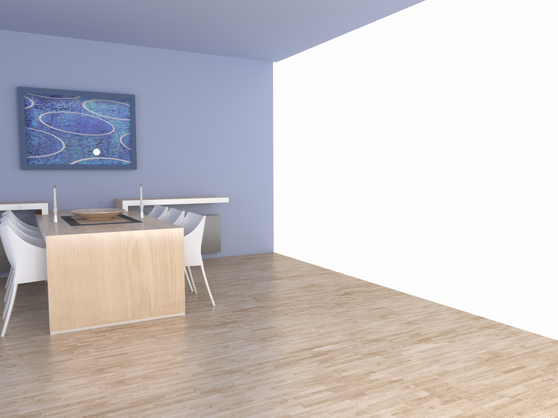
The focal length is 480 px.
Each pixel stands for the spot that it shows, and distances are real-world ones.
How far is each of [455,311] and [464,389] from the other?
151 centimetres

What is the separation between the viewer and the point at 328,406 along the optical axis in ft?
7.91

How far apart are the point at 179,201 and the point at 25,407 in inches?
140

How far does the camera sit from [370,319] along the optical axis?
381cm

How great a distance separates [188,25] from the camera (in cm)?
508

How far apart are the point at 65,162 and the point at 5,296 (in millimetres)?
1762

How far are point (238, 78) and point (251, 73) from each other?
0.21 m

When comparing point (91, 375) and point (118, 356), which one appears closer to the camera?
point (91, 375)

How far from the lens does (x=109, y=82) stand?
576cm

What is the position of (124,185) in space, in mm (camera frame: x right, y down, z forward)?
(-1893, -290, 5921)

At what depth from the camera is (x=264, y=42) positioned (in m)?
5.76

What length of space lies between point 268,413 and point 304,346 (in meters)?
0.91

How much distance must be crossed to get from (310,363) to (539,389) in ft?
4.12

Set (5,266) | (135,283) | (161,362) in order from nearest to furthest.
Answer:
(161,362) → (135,283) → (5,266)

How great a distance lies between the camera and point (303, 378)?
8.97 ft

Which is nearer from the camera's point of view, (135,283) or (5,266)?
(135,283)

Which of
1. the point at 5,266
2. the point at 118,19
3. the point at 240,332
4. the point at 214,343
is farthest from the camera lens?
the point at 5,266

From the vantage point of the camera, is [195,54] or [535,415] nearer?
[535,415]

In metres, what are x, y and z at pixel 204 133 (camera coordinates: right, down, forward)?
(-0.98, -0.99, 6.36)

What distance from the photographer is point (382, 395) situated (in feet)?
8.29

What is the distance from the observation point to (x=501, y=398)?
8.16 ft

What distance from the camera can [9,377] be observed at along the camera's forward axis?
276cm

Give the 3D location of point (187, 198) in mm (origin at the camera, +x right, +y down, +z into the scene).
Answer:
(-1122, -130, 5905)
